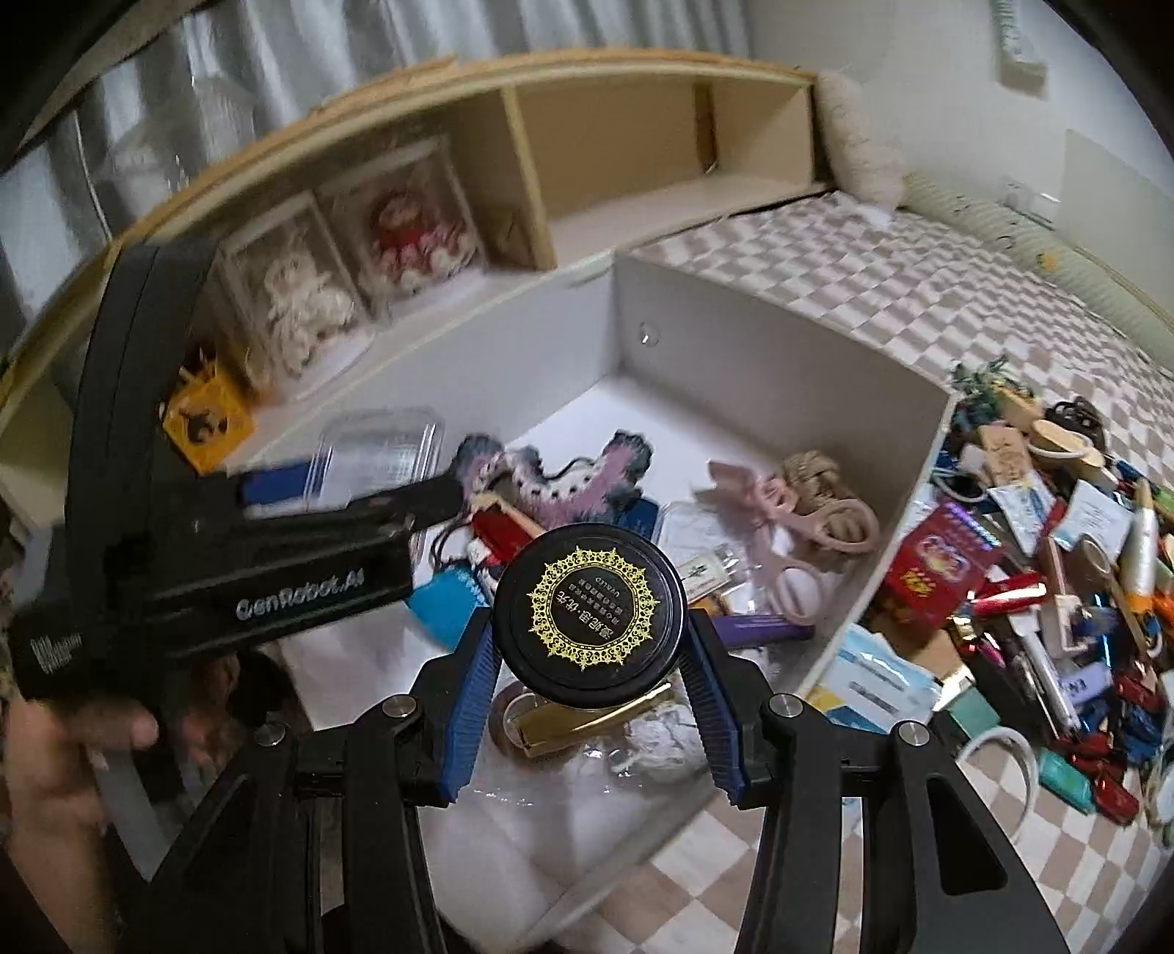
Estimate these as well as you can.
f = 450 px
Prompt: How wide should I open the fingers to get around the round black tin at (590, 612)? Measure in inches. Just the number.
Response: 1.8

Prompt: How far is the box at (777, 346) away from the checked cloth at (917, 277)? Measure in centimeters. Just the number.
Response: 50.5

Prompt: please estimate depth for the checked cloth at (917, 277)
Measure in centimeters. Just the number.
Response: 49.0

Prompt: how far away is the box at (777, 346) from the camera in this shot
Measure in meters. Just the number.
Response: 0.260

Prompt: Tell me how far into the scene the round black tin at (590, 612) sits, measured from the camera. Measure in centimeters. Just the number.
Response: 10.7

